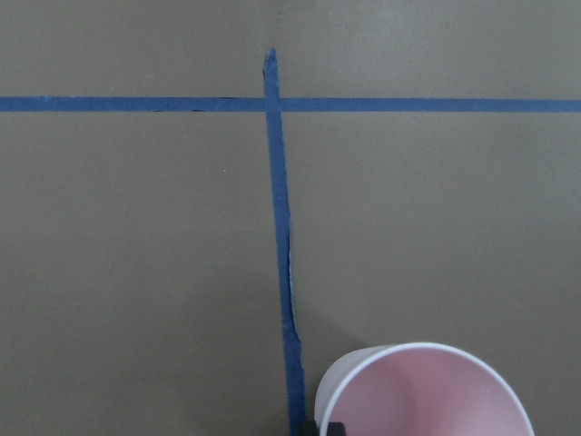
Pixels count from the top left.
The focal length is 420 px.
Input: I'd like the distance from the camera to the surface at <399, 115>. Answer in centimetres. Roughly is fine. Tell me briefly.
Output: The distance from the camera to the surface at <399, 115> is 28 cm.
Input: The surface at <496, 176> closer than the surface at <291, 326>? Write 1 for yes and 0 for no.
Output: 0
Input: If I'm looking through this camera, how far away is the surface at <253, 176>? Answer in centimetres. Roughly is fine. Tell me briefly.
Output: The surface at <253, 176> sits 26 cm from the camera.
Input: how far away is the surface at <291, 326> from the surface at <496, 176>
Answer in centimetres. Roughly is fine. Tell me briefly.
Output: distance from the surface at <496, 176> to the surface at <291, 326> is roughly 17 cm
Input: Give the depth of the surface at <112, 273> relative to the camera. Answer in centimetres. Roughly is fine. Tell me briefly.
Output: The distance between the lens and the surface at <112, 273> is 23 cm.
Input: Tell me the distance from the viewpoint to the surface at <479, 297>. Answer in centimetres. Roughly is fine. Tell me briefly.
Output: Along the camera's viewing axis, the surface at <479, 297> is 26 cm out.
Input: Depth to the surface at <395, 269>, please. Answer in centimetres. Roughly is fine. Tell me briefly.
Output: In this image, the depth of the surface at <395, 269> is roughly 25 cm.
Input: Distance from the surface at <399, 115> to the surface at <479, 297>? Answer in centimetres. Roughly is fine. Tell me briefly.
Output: As the crow flies, the surface at <479, 297> to the surface at <399, 115> is 13 cm.
